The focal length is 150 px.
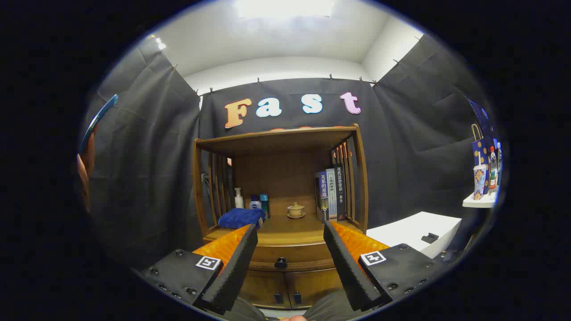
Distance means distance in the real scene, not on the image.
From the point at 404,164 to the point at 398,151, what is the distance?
0.677 ft

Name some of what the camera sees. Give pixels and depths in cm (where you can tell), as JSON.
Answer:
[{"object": "wooden cabinet", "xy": [280, 178], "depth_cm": 85.6}, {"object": "white shelf", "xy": [480, 202]}, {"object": "white table", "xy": [415, 232]}, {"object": "blue cloth", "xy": [241, 218], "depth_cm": 59.5}, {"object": "countertop", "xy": [290, 225], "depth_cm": 63.5}, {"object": "dark knob", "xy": [280, 262], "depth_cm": 39.5}]

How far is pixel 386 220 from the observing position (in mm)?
1408

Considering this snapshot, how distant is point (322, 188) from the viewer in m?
0.609

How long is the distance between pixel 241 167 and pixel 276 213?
1.270ft

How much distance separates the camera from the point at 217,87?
1.764m

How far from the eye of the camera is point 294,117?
1657mm

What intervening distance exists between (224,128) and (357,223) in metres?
1.805

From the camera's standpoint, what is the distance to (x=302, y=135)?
1.776ft

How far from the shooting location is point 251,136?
51.2 centimetres

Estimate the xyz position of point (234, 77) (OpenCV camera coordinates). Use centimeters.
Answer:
(-86.5, -160.9, 177.5)

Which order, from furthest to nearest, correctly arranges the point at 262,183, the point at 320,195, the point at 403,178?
the point at 403,178, the point at 262,183, the point at 320,195

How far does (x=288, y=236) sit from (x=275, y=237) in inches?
2.08

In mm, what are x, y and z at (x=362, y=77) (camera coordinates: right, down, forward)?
(1188, -1652, 1731)

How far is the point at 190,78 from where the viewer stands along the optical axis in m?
1.790

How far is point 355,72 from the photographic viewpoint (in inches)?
68.70

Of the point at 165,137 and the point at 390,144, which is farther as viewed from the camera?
the point at 390,144

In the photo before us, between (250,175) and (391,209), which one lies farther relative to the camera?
(391,209)
